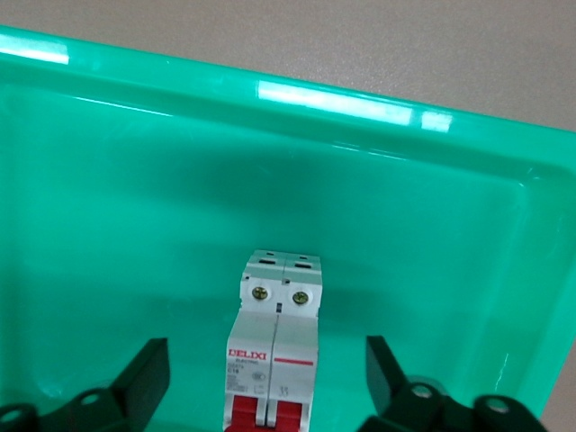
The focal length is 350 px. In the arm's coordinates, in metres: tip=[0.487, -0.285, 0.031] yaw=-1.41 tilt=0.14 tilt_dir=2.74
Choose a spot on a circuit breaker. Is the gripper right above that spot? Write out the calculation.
Circuit breaker: pixel (274, 342)
Where the gripper would land: (267, 344)
Gap right in the picture ~ 0.006 m
Gap up in the picture ~ 0.019 m
Picture right, in the arm's axes = (cos(yaw), sin(yaw)) = (cos(-1.41), sin(-1.41)) = (0.160, -0.987)
Picture up, in the arm's axes = (-sin(yaw), cos(yaw)) = (0.987, 0.160)
Move = gap right * picture right + gap up * picture up = 0.006 * (0.160, -0.987) + 0.019 * (0.987, 0.160) = (0.020, -0.003) m
New position = tip + move = (0.487, -0.285) + (0.020, -0.003) = (0.507, -0.288) m
Length of the move = sqrt(0.020**2 + (-0.003)**2) = 0.02022 m
Lined up (within 0.02 m)? 0.02022 >= 0.02, so no
